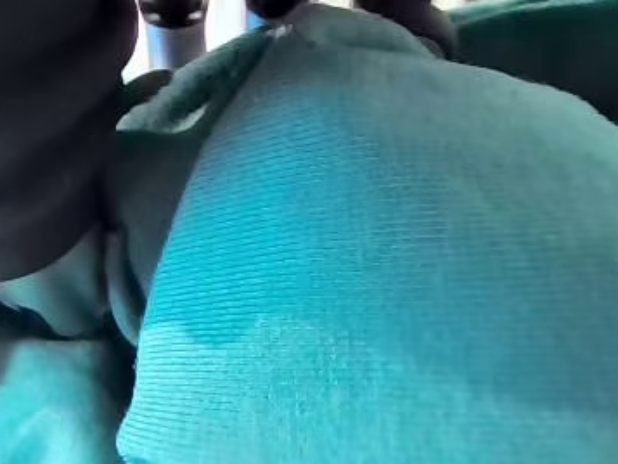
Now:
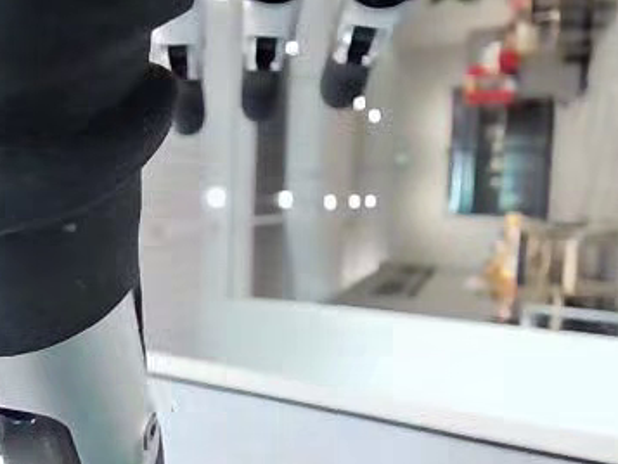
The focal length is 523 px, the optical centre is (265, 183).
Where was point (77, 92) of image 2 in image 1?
on the gripper
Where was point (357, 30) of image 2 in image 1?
moved
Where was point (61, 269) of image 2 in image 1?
on the gripper
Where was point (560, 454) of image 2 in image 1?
out of view
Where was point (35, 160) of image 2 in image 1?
on the gripper
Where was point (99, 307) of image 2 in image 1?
on the gripper
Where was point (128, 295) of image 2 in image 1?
on the gripper
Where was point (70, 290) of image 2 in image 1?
on the gripper
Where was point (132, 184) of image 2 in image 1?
on the gripper
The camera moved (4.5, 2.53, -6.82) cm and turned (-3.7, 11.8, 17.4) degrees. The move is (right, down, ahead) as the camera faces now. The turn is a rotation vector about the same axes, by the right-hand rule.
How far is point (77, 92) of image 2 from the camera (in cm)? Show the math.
Match in image 1: it moves with the camera, so can't triangulate
Depth ~ 6.3 cm
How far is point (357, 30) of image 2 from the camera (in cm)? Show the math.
Match in image 1: it moved, so can't triangulate
Depth ~ 15.9 cm
